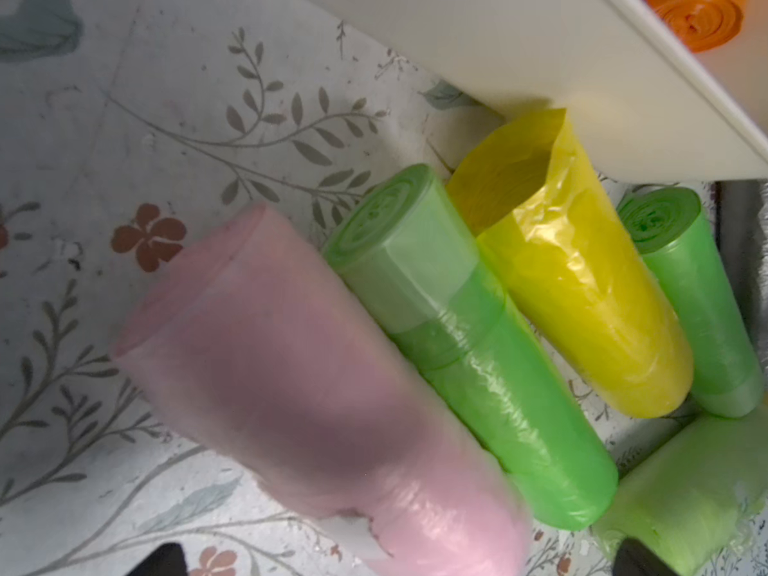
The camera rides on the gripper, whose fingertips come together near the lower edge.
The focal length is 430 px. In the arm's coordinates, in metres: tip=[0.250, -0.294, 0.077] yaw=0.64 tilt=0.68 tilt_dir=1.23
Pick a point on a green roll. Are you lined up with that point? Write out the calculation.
Green roll: at (474, 361)
Where the gripper would land if it went straight down: (362, 529)
Error right in the image ≈ 0.041 m
Error up in the image ≈ 0.034 m
Image right, in the arm's axes = (cos(yaw), sin(yaw)) = (cos(0.64), sin(0.64)) = (0.802, 0.597)
Image up, in the arm's axes = (-sin(yaw), cos(yaw)) = (-0.597, 0.802)
Move = error right × image right + error up × image up = 0.041 × (0.802, 0.597) + 0.034 × (-0.597, 0.802) = (0.013, 0.052) m
Target = tip + move = (0.250, -0.294) + (0.013, 0.052) = (0.263, -0.242) m
Length of the move = √(0.013² + 0.052²) = 0.054 m
Lined up (within 0.02 m)? 0.054 ≥ 0.02, so no
